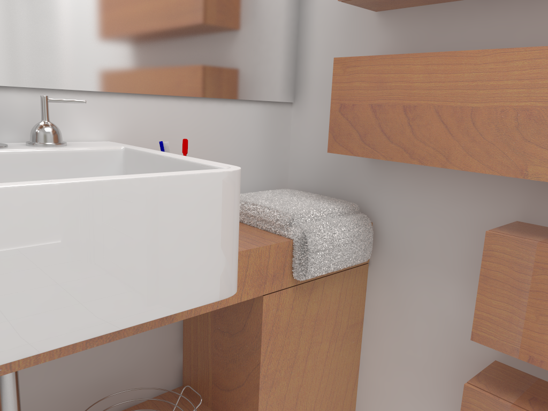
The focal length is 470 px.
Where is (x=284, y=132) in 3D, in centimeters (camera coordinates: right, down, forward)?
(3, -24, 157)

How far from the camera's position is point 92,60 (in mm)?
1105

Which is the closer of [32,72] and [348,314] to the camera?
[32,72]

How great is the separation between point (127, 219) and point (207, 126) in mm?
755

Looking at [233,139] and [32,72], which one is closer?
[32,72]

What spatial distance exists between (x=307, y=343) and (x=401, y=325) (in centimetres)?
28

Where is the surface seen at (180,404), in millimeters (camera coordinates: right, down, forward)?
(-271, 577, 1377)

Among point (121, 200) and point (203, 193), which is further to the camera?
point (203, 193)

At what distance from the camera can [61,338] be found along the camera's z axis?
62cm

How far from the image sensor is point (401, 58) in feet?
3.54

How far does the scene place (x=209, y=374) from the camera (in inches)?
53.0

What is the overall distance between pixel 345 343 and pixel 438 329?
0.28m

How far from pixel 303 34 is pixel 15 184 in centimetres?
116

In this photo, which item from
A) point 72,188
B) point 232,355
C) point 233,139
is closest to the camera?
point 72,188

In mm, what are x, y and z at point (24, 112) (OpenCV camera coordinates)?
(-544, -203, 1036)

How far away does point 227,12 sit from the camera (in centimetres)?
133

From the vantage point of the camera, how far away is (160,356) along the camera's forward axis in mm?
1399

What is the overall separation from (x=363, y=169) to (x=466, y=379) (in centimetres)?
62

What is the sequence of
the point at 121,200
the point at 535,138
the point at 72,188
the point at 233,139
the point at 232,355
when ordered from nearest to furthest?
the point at 72,188, the point at 121,200, the point at 535,138, the point at 232,355, the point at 233,139

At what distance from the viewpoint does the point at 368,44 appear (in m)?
1.33

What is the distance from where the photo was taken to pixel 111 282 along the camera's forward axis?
0.65 metres

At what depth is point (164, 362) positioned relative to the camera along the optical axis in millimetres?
1410

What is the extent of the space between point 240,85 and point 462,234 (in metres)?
0.75
